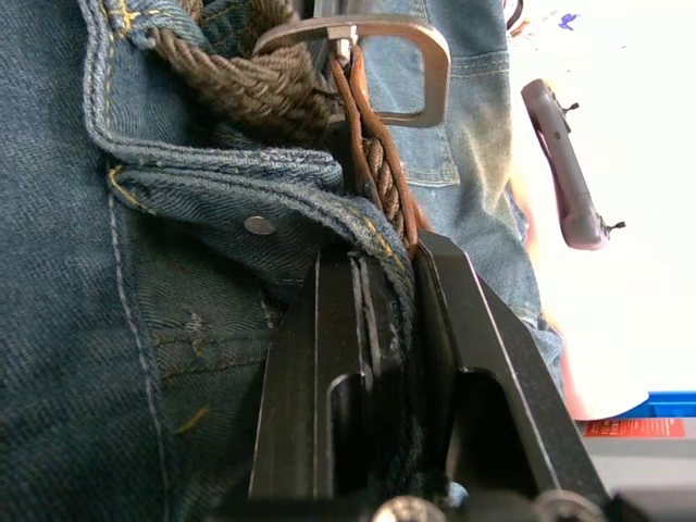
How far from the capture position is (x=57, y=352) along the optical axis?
7.4cm

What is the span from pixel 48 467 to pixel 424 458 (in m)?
0.06

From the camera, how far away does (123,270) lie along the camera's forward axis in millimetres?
87

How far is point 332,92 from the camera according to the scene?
0.333 feet

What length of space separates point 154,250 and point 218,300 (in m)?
0.02

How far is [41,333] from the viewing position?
0.07 meters

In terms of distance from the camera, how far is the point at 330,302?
0.07 meters

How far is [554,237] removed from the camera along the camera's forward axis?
47.5cm

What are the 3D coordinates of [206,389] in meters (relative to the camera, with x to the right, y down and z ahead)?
(-0.030, 0.028, 0.089)

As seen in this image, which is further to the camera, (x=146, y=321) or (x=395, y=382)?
(x=146, y=321)

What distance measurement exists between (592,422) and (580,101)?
413 mm

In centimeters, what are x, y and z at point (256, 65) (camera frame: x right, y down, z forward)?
(-2.0, -4.0, 9.1)

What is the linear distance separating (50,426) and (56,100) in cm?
6.2

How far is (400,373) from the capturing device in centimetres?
6.4

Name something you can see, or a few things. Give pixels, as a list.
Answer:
- silvery buckle (375, 49)

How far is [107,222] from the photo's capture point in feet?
0.29

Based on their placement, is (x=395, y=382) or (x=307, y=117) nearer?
(x=395, y=382)
